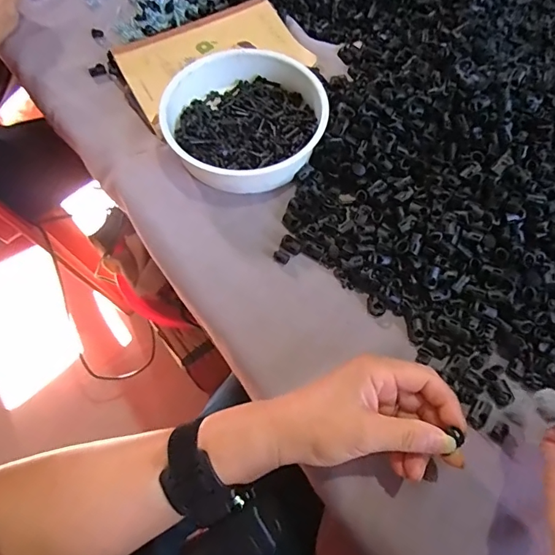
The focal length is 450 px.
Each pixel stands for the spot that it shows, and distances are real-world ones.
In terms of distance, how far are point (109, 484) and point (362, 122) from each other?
1.208 ft

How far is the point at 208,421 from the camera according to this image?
1.081ft

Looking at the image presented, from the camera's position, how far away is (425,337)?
1.254 ft

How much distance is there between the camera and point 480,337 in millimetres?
373

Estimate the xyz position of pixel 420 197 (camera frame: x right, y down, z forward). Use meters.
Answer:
(0.132, -0.075, 0.410)

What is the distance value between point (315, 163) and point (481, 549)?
0.349 m

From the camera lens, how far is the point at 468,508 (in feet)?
1.100

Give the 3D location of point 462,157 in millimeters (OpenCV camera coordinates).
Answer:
(179, -117, 426)

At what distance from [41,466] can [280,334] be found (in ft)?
0.638

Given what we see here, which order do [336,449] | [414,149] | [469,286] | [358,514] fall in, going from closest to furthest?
1. [336,449]
2. [358,514]
3. [469,286]
4. [414,149]

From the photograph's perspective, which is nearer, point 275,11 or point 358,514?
point 358,514

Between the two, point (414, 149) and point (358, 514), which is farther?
point (414, 149)

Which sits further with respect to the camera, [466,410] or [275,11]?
[275,11]

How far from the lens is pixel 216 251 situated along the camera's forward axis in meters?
0.428

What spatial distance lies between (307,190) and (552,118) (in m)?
0.240

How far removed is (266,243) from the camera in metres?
0.426

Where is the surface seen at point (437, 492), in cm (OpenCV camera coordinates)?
(12.0, 16.0, 34.1)

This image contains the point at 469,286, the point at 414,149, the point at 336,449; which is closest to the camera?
the point at 336,449

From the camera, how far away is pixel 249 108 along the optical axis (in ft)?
1.549

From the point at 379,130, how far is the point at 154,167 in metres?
0.232

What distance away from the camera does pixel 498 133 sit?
41.7 cm

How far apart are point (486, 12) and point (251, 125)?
0.301 metres

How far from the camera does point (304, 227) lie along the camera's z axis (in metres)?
0.421
